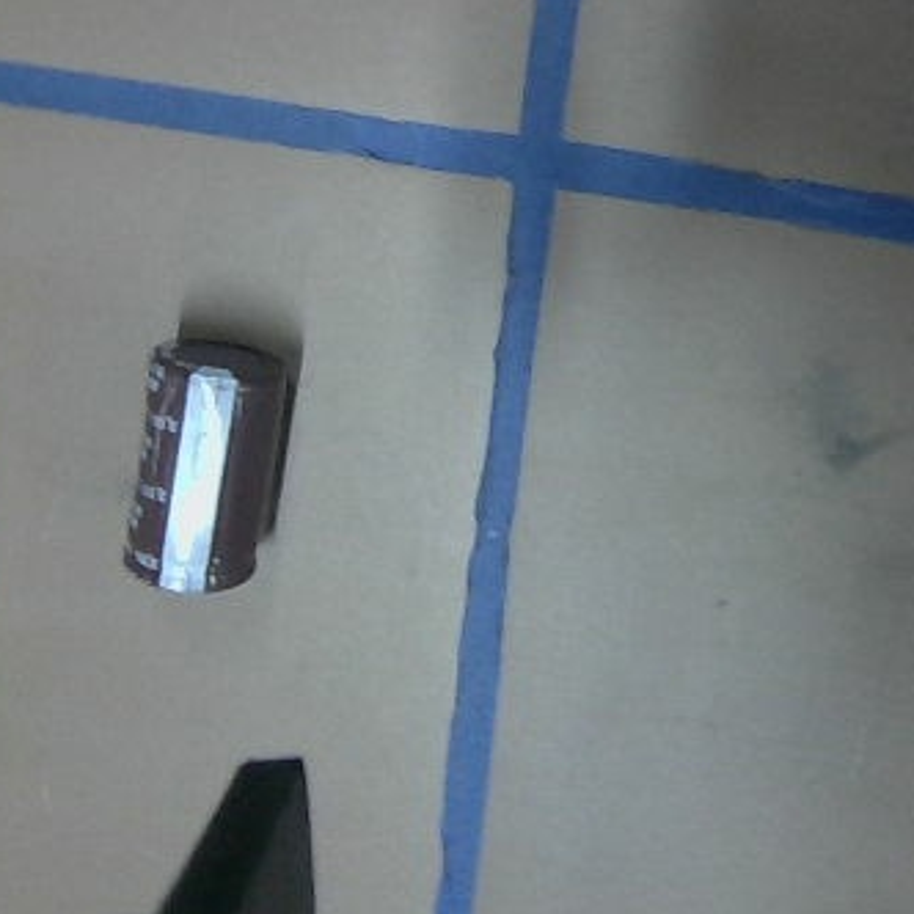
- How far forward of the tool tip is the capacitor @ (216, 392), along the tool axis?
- 11.4 cm
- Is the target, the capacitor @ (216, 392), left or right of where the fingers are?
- Left
